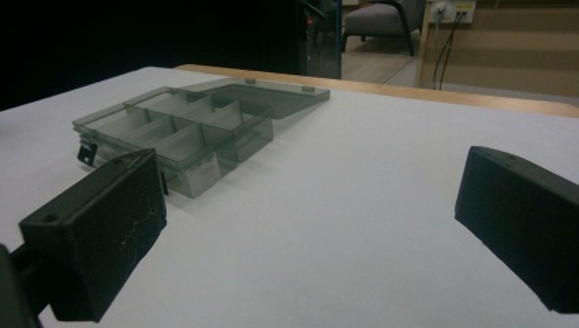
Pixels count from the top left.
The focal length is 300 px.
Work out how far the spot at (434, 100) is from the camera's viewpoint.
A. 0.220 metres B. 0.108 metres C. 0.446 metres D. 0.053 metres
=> C. 0.446 metres
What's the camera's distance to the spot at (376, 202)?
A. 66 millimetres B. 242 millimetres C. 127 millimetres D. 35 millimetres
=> B. 242 millimetres
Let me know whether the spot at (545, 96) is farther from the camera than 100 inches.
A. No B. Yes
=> A. No
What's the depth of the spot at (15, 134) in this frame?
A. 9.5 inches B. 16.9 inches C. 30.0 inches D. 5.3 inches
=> B. 16.9 inches
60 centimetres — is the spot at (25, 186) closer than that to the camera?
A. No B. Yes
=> B. Yes
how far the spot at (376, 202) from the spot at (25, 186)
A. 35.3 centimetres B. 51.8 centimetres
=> A. 35.3 centimetres
